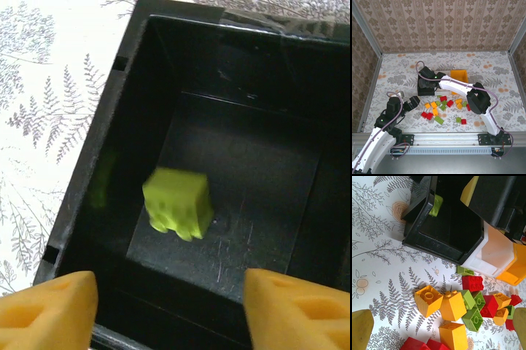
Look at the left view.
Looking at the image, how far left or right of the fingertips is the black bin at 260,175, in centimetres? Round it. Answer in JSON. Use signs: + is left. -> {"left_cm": -6}
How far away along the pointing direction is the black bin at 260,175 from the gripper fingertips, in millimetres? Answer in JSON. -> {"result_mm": 92}
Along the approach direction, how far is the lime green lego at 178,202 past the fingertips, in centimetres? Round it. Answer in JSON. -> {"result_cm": 6}
